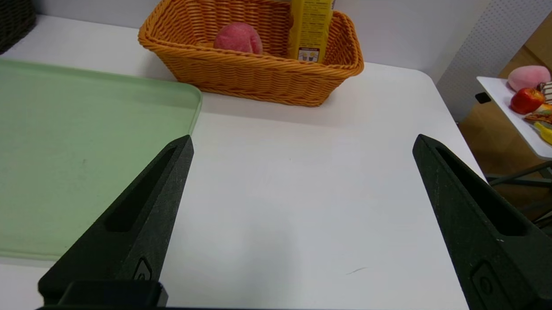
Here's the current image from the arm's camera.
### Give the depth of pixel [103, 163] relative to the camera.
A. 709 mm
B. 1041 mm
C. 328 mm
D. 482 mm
C

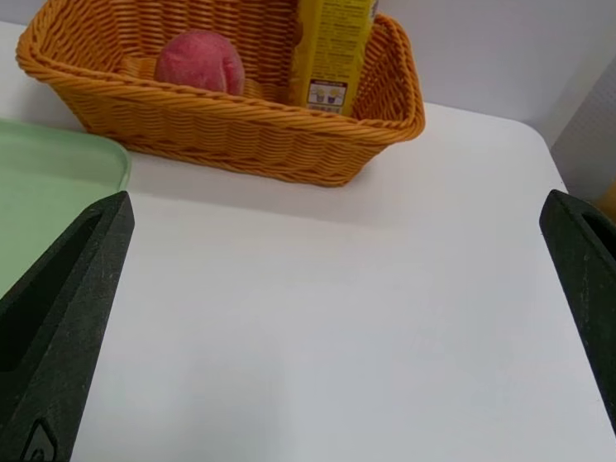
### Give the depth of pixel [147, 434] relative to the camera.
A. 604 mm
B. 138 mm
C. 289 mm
C

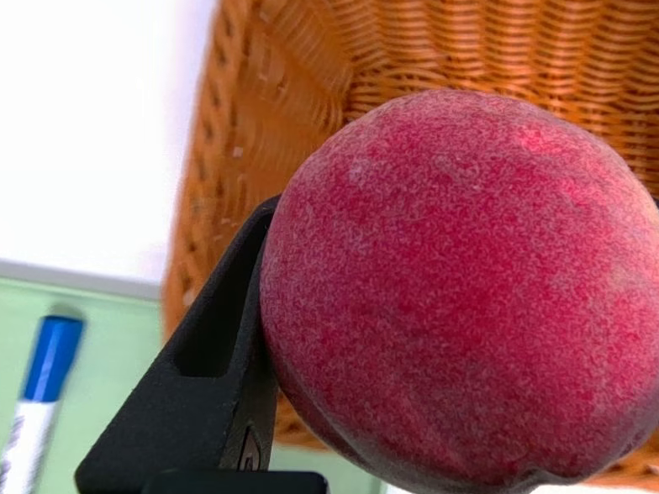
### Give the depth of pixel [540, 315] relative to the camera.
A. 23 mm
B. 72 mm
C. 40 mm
B

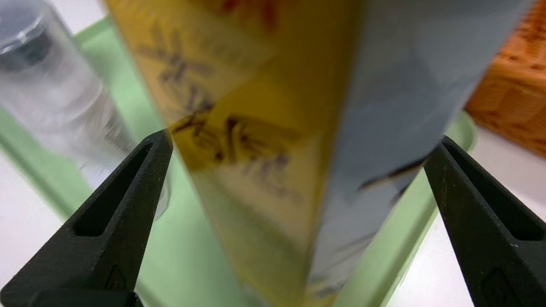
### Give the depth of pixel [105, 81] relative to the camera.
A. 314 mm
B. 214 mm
A

